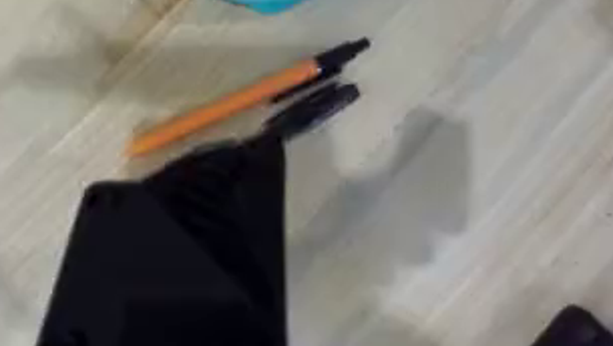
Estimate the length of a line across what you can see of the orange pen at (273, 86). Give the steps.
Physical span ≈ 14.5 cm
Edges: (127, 148), (366, 48)
Span in the image = √((366 − 127)² + (148 − 48)²) = 259 px
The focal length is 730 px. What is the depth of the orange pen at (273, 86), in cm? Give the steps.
Distance = focal length × physical span ÷ span in the image = 730 × 14.5 ÷ 259 = 40.9 cm
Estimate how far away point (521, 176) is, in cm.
43.3
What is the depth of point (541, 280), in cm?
43.4
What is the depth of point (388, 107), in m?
0.423
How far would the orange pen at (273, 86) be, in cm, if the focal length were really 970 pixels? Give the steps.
Distance = focal length × physical span ÷ span in the image = 970 × 14.5 ÷ 259 = 54.3 cm
